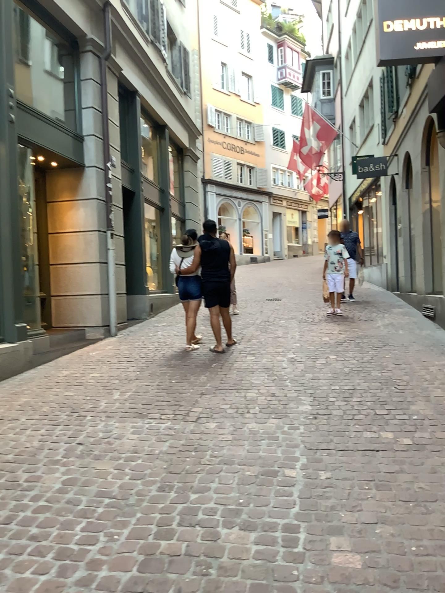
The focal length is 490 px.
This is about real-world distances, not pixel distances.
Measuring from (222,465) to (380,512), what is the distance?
3.12 ft

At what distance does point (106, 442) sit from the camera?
132 inches

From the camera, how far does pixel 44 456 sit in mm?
3168

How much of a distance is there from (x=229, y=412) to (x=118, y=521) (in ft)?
5.28

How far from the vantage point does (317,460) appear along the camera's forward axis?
115 inches

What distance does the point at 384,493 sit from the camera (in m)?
2.49

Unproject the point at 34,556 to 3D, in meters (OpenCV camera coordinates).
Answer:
(-0.81, 1.16, 2.14)

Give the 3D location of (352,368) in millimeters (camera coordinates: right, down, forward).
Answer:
(1303, 781, 4918)

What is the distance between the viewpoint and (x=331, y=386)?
14.4 feet

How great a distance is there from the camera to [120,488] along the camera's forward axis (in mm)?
2697

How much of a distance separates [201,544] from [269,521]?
0.34 m

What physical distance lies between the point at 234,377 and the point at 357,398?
1296mm

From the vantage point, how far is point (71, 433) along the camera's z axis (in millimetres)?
3555

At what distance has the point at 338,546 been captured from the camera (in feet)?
6.83

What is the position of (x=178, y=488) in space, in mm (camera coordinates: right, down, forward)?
(-232, 1072, 2660)

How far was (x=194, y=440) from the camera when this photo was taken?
131 inches
